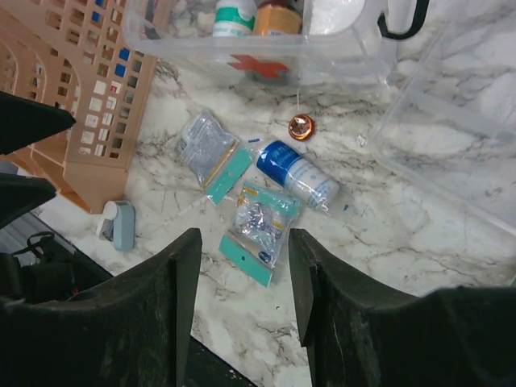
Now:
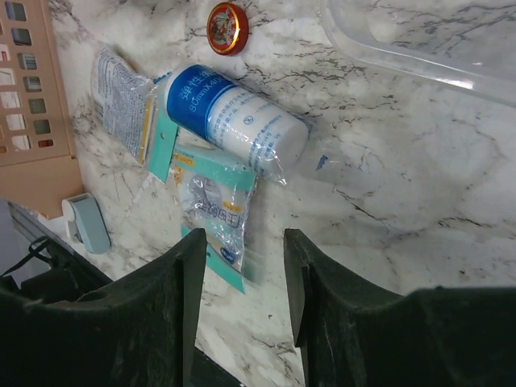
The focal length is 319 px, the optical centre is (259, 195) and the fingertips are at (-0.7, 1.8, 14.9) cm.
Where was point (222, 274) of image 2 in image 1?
[252, 273]
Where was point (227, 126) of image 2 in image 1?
[300, 177]
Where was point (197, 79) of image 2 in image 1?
[283, 148]
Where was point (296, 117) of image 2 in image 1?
[335, 182]
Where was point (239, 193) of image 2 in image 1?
[285, 217]
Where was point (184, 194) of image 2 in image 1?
[242, 213]
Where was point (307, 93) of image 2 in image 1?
[340, 172]
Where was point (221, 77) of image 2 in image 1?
[294, 151]
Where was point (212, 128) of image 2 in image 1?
[289, 176]
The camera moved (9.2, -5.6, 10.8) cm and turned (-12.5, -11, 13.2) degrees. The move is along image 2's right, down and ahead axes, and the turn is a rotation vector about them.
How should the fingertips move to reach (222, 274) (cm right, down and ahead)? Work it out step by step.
In image 1: (252, 273)
Lens distortion: small
With the camera's turn undone = (252, 273) rotated by (12.5, 11, -13.2) degrees = (323, 196)
Disparity in x = 323 − 222 = 101 px
Pixels from centre = 323 − 259 = 64 px
Depth = (focal length × move right − pixels from centre × move ahead) ÷ disparity = (319 × 9.2 − 64 × 10.8) ÷ 101 = (2934.8 − 691.2) ÷ 101 = 2243.6 ÷ 101 = 22.2 cm
Right of the camera = (x − centre x) × depth ÷ focal length = (222 − 259) × 22.2 ÷ 319 = -2.6 cm
Down from the camera = (y − centre y) × depth ÷ focal length = (274 − 195) × 22.2 ÷ 319 = 5.5 cm
From the fingertips = (right, down, depth) − fingertips = (-2.6, 5.5, 22.2) − (-0.7, 1.8, 14.9) = (-1.9, 3.7, 7.3) cm
Between the fingers? no
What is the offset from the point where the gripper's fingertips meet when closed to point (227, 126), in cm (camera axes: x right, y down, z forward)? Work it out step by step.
In image 1: (300, 177)
Lens distortion: small
With the camera's turn undone = (300, 177) rotated by (12.5, 11, -13.2) degrees = (353, 86)
Disparity in x = 353 − 227 = 126 px
Pixels from centre = 353 − 259 = 94 px
Depth = (focal length × move right − pixels from centre × move ahead) ÷ disparity = (319 × 9.2 − 94 × 10.8) ÷ 126 = (2934.8 − 1015.2) ÷ 126 = 1919.6 ÷ 126 = 15.2 cm
Right of the camera = (x − centre x) × depth ÷ focal length = (227 − 259) × 15.2 ÷ 319 = -1.5 cm
Down from the camera = (y − centre y) × depth ÷ focal length = (126 − 195) × 15.2 ÷ 319 = -3.3 cm
From the fingertips = (right, down, depth) − fingertips = (-1.5, -3.3, 15.2) − (-0.7, 1.8, 14.9) = (-0.8, -5.1, 0.3) cm
Between the fingers? no
